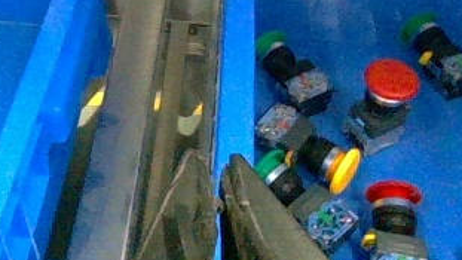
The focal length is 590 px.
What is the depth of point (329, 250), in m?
0.39
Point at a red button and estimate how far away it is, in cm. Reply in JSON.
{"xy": [391, 80], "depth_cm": 46.1}
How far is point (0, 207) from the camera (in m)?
0.26
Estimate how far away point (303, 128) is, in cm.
46.2
